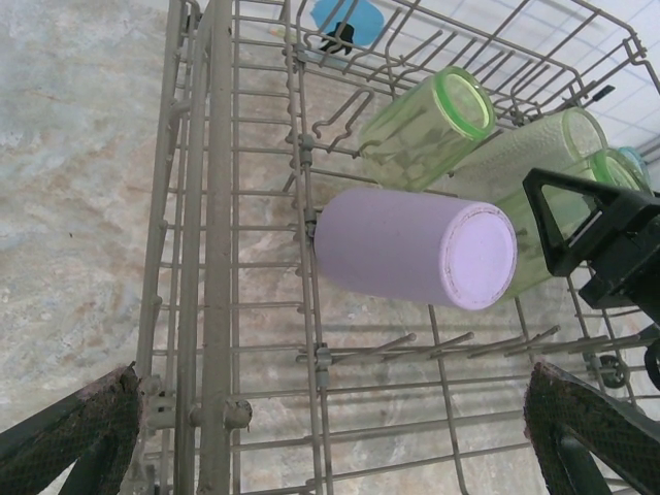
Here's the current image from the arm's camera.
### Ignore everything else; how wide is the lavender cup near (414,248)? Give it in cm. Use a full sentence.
The lavender cup near (414,248) measures 6.6 cm across.

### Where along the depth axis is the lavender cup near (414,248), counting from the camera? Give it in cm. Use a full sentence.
In this image, the depth of the lavender cup near (414,248) is roughly 22.5 cm.

